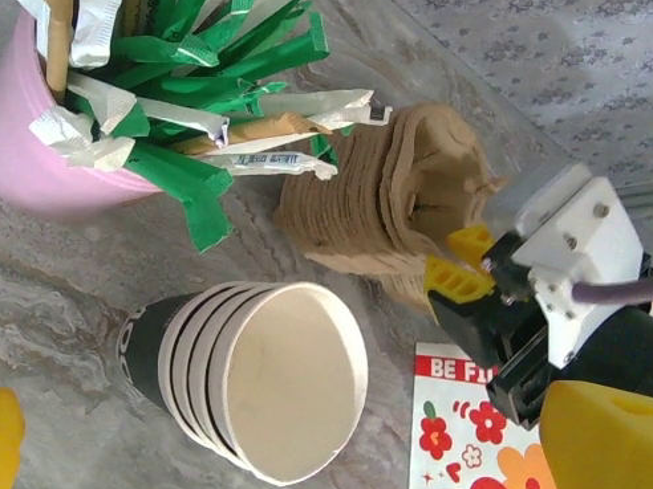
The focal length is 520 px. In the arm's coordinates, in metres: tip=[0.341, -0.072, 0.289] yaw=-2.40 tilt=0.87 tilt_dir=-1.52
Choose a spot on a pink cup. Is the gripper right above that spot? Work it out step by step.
Pink cup: at (27, 174)
Spot straight below the gripper: (4, 343)
Offset right in the image ≈ -0.009 m, after correcting for the viewing angle (in raw pixels, the point is right of the landing spot)
Offset up in the image ≈ 0.087 m
Image right, in the arm's axes = (cos(yaw), sin(yaw)) = (cos(-2.40), sin(-2.40)) = (-0.737, -0.675)
Image up, in the arm's axes = (-sin(yaw), cos(yaw)) = (0.675, -0.737)
Move = offset right × image right + offset up × image up = -0.009 × (-0.737, -0.675) + 0.087 × (0.675, -0.737) = (0.065, -0.058) m
Target = tip + move = (0.341, -0.072) + (0.065, -0.058) = (0.406, -0.130) m
Distance to move = √(0.065² + (-0.058)²) = 0.087 m
Lined up (within 0.02 m)? 0.087 ≥ 0.02, so no
